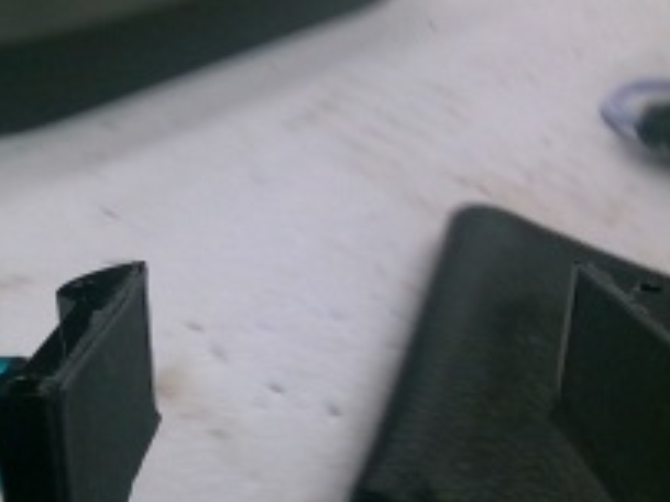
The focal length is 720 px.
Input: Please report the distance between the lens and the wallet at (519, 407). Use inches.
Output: 6.4
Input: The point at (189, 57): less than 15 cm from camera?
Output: Nope
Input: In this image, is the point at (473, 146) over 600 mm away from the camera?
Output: Nope
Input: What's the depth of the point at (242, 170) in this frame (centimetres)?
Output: 22.2
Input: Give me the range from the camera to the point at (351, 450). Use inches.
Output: 6.1
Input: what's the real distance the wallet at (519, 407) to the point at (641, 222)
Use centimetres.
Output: 11.3
